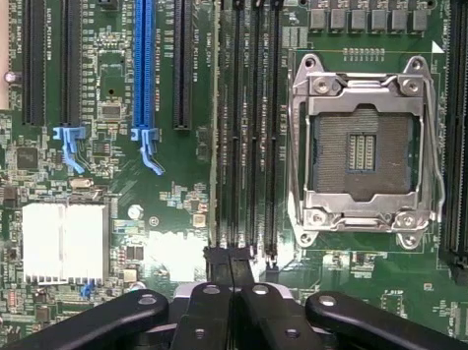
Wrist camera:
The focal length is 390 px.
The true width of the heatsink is 4.5 cm.
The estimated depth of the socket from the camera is 20.5 cm.
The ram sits 20.6 cm from the camera.
